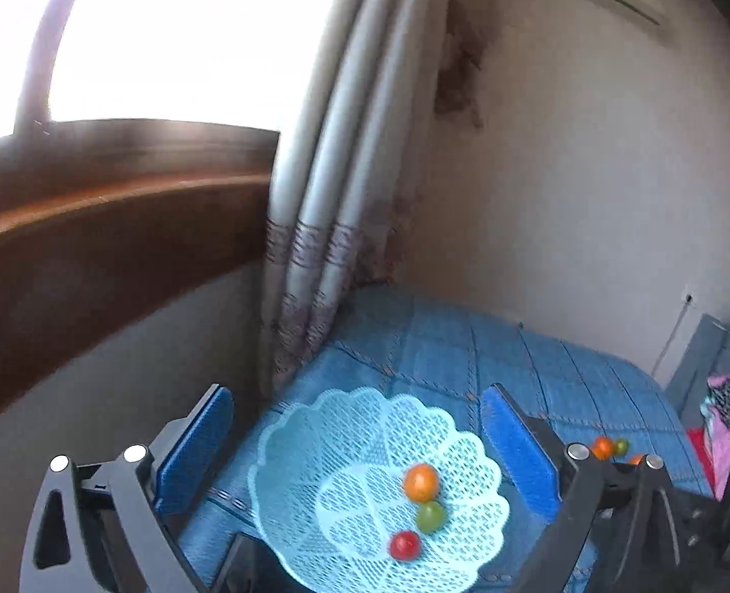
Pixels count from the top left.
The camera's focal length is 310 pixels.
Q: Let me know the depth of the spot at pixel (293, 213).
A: 33.9 cm
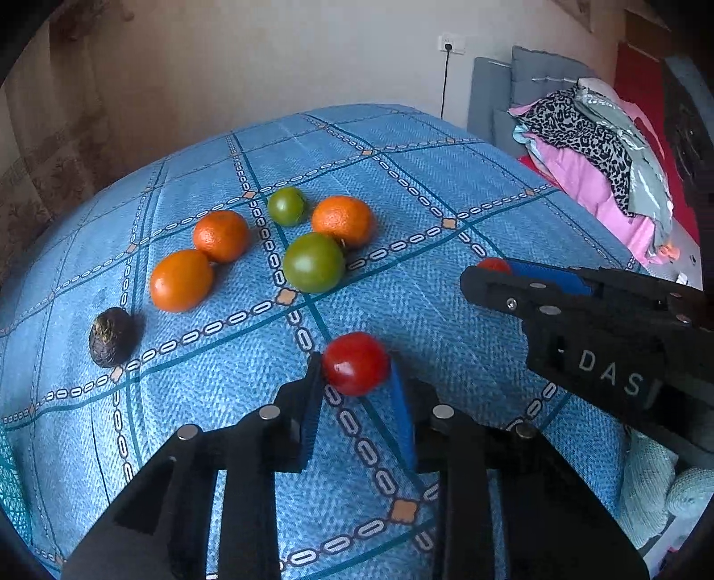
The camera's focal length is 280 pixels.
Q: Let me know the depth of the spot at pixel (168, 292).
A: 13.1 cm
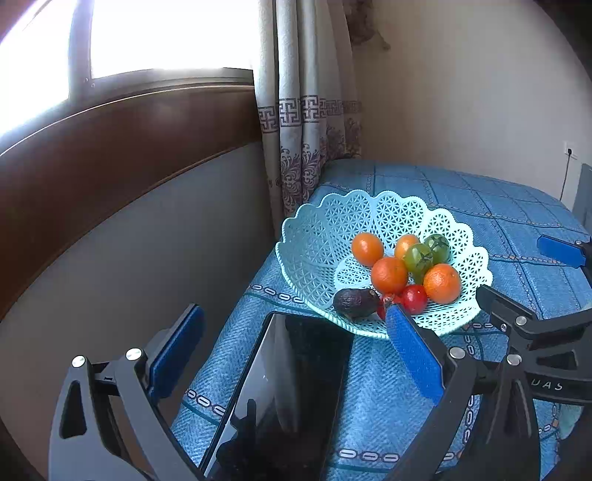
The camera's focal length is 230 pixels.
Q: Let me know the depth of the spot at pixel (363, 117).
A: 105.6 cm
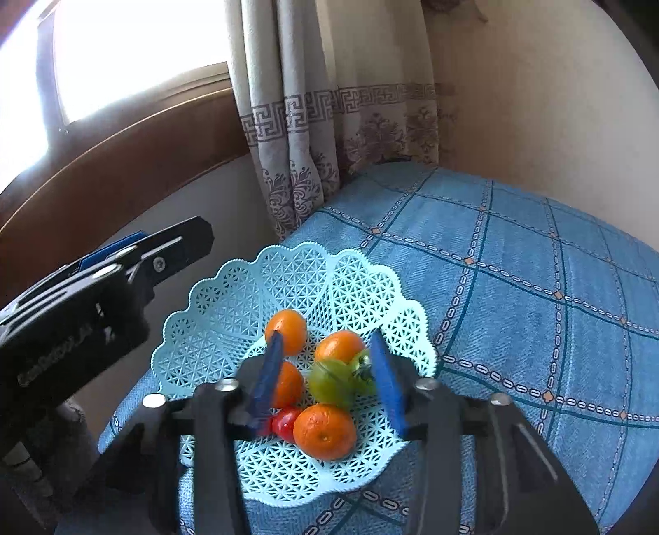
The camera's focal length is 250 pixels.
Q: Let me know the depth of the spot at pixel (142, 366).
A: 29.6 cm
